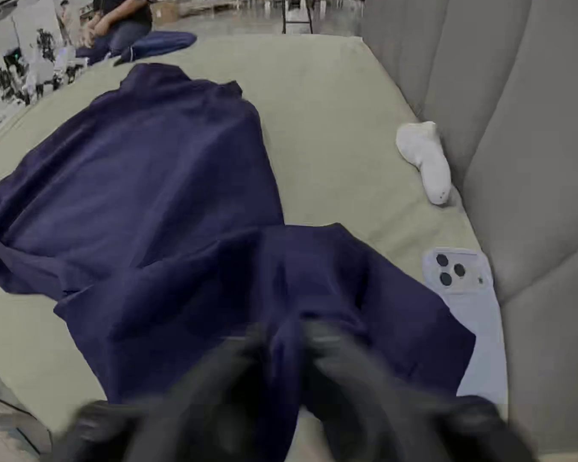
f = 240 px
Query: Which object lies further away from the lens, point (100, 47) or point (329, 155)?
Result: Point (100, 47) is the more distant one.
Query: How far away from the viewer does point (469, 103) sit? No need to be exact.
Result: 211 millimeters.
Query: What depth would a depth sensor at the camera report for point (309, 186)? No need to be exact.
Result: 266 millimeters.
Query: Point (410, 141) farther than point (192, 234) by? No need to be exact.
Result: Estimated 63 millimeters.
